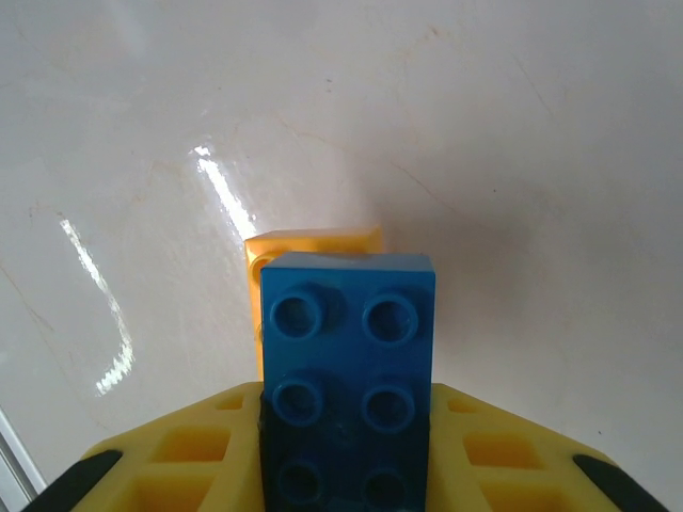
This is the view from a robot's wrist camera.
Operator: Which is farther from the spot the photo was taken from, point <249, 78> or point <657, 115>?
Robot: Point <249, 78>
Operator: Work out how far point <495, 308> is from the camera's viewpoint. Roughly is fine.
Robot: 147 mm
Operator: How much is the distance from point <249, 78> to point <495, 308>? Roughly is fine.
Robot: 123 mm
Operator: distance camera point <342, 257>
Roughly is fine.
Robot: 82 mm
